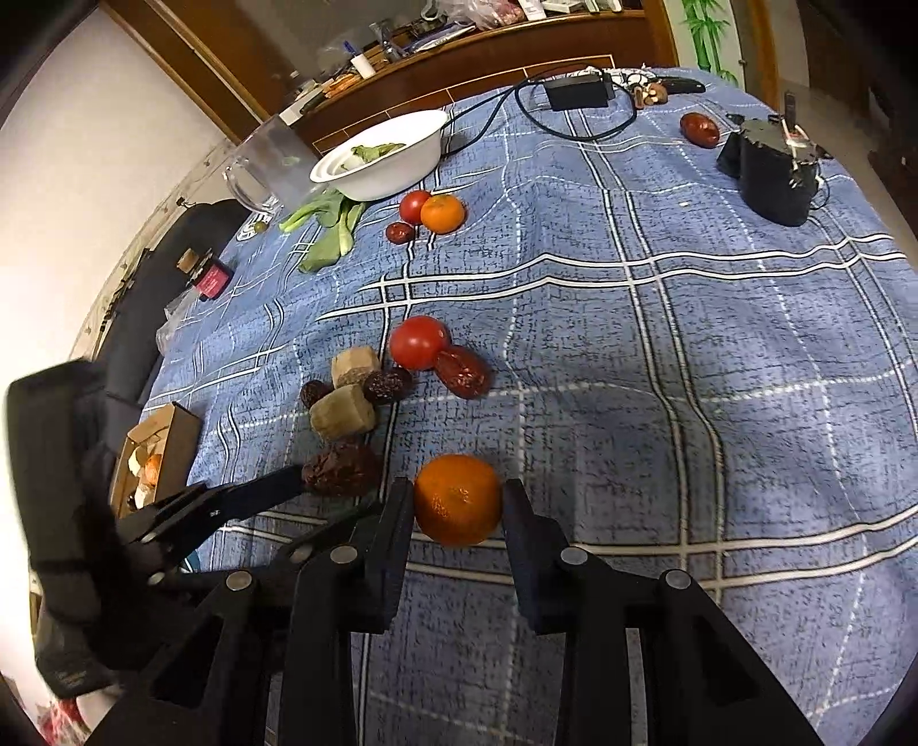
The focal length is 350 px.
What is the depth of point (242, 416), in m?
0.244
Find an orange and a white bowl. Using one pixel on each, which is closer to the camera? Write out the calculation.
Orange: at (457, 490), depth ≈ 11.5 cm
White bowl: at (377, 179), depth ≈ 27.6 cm
Depths: 11.5 < 27.6
Closer to the camera: orange
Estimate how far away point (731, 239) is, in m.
0.143
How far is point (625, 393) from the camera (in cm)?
12.8
